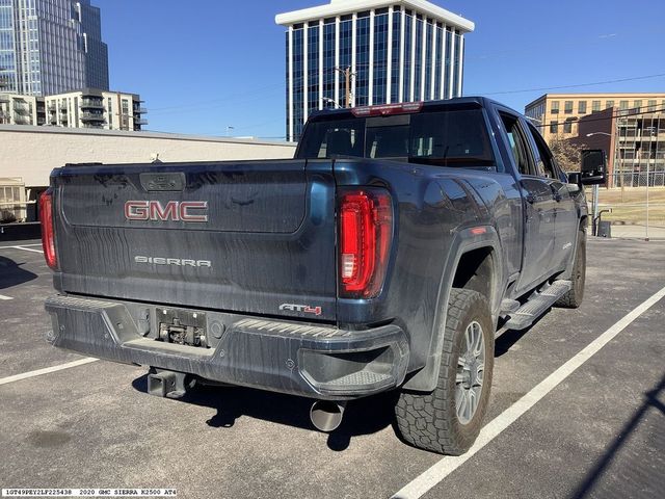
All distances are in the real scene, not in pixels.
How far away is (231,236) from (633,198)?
53.8 meters

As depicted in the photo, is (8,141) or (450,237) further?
(8,141)

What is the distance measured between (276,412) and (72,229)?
5.95ft

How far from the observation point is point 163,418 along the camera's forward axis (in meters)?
3.92

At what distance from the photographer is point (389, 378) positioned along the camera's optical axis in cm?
256

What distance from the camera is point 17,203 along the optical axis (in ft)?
61.6

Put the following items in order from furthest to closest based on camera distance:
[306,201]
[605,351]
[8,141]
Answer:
[8,141] → [605,351] → [306,201]

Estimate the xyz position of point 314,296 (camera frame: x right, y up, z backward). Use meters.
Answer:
(-0.08, -0.21, -2.57)

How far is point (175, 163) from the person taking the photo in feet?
9.75

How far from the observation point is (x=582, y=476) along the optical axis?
3.09 metres

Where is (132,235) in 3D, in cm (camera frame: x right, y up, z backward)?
(-107, 7, -308)

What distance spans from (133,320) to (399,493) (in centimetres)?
168

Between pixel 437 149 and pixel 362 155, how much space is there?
68cm

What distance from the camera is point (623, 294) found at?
26.8ft

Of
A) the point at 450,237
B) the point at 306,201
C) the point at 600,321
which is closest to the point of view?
the point at 306,201

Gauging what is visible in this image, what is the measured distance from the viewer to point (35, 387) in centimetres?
451

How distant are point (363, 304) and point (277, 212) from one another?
57 cm

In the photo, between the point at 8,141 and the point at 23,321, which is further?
the point at 8,141

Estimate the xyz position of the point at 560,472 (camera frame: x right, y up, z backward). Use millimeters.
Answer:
(1240, -1212, -3133)

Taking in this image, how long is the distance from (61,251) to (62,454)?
3.91 feet

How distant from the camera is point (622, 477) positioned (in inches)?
121

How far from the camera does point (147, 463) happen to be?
3273mm

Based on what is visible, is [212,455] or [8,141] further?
[8,141]
